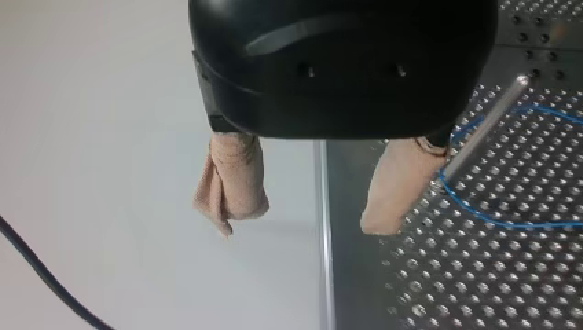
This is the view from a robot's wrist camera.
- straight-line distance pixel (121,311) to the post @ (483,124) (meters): 0.324
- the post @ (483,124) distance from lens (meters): 0.328
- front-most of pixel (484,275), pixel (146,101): pixel (484,275)
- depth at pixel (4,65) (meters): 0.447
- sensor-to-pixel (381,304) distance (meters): 0.356
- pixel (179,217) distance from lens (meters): 0.380
